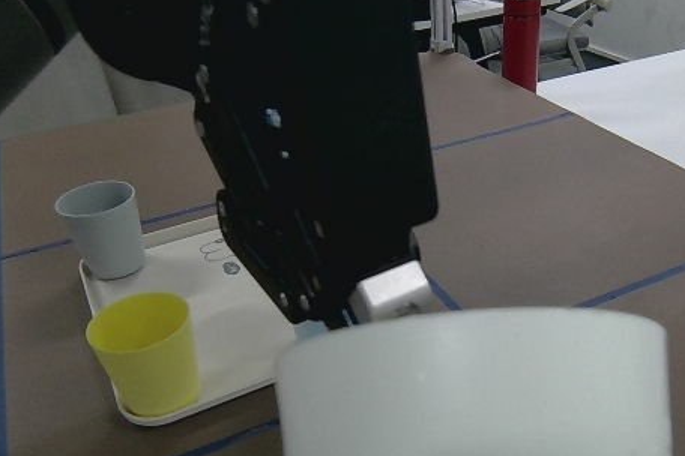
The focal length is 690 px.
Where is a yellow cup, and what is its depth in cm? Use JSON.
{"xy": [134, 356], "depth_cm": 51.0}
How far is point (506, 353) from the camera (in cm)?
13.5
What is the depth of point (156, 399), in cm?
54.6
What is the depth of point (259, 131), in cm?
18.1
